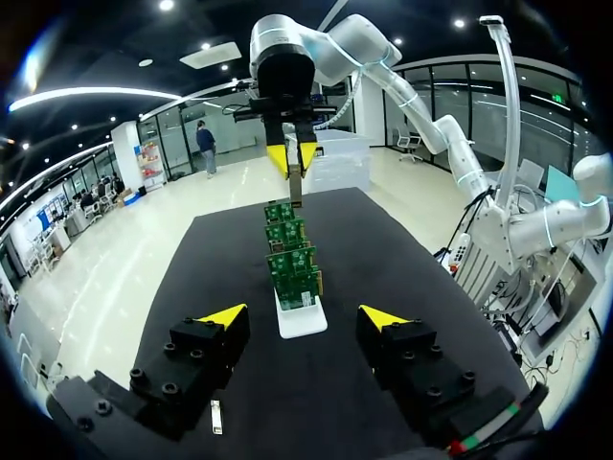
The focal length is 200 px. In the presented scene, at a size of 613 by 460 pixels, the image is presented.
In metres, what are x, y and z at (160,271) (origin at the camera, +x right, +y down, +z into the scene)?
(-1.538, 0.400, 1.665)

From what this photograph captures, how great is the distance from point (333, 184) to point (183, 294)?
237.5 centimetres

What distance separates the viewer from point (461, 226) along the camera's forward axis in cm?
58.4

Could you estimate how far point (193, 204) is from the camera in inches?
120.66

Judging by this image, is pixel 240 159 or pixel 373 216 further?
pixel 240 159

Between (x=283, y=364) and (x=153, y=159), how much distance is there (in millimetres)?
6408

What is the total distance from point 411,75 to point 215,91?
513.3 centimetres

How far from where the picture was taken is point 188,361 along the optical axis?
52 mm

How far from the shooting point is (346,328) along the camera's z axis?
0.307 m

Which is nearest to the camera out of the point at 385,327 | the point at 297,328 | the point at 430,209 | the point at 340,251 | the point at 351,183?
the point at 385,327

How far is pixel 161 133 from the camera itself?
4212 millimetres

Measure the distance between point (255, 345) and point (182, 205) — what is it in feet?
11.991

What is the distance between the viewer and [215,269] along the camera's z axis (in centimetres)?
46.4

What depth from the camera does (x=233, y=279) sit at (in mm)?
432

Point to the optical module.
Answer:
(298, 188)

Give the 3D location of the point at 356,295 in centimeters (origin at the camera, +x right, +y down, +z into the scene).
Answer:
(9.3, 11.9, 36.5)

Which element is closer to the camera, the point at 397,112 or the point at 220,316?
the point at 220,316

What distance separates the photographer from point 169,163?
4.703 meters
